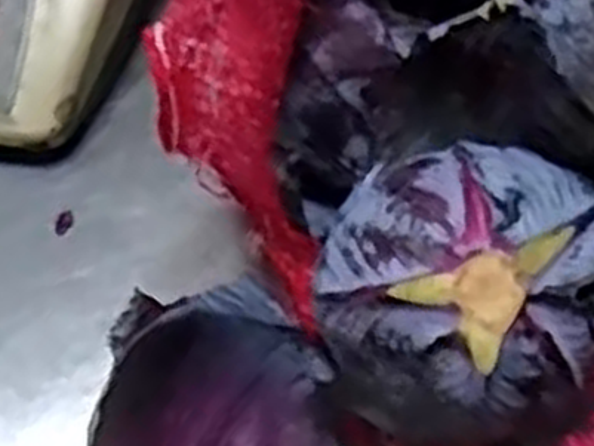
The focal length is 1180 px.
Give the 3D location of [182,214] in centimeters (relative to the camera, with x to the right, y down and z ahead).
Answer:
(-6.2, -0.5, 64.8)

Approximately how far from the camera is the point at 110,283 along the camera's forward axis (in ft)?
2.045

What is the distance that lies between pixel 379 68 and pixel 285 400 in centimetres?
16.1

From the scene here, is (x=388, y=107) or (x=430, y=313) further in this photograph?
(x=388, y=107)

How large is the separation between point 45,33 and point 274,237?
0.189m

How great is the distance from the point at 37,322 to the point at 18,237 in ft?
0.178

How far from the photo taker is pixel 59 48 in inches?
25.27

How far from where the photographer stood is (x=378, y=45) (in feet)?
1.833

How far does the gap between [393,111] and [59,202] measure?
200 millimetres

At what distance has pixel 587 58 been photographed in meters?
0.524

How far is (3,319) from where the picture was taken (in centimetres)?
60.1

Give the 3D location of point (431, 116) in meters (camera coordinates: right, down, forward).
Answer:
(0.063, -0.049, 0.560)

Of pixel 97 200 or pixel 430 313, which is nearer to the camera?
pixel 430 313

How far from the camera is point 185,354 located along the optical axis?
536 millimetres

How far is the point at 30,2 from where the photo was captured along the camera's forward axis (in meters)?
0.642

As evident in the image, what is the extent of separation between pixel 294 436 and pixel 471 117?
17.0 centimetres

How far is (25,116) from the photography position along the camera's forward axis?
63.6 centimetres

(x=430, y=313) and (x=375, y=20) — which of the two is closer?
(x=430, y=313)

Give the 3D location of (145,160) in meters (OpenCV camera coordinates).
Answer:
(-0.082, -0.034, 0.645)

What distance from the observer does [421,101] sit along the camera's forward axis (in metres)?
0.554

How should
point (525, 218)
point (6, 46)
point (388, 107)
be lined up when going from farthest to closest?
1. point (6, 46)
2. point (388, 107)
3. point (525, 218)

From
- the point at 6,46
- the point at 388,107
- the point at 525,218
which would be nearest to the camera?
the point at 525,218

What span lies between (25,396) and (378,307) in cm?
19.7
